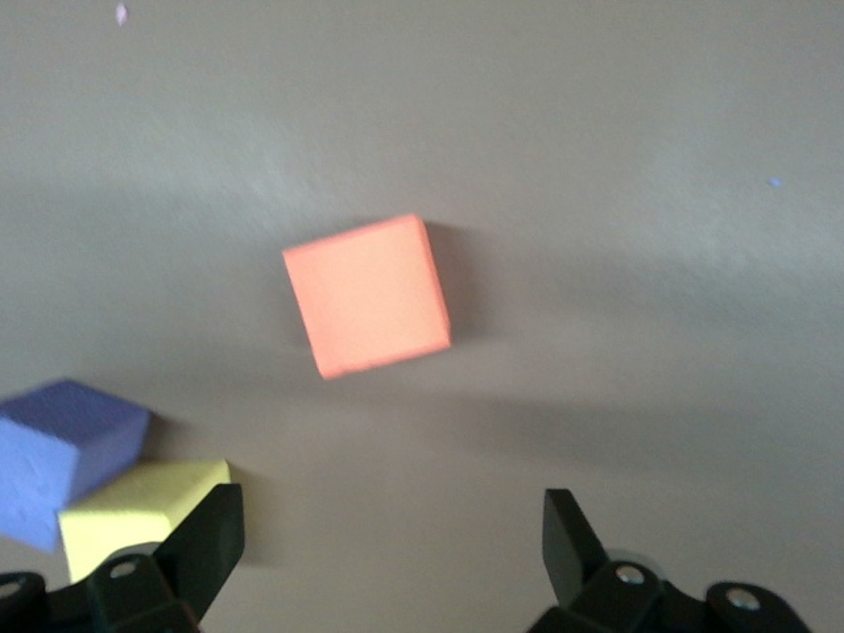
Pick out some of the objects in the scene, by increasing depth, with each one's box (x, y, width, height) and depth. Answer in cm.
orange foam cube: [282, 215, 169, 163], 22.9 cm
blue foam cube: [0, 380, 149, 170], 25.4 cm
yellow foam cube: [59, 460, 172, 123], 26.2 cm

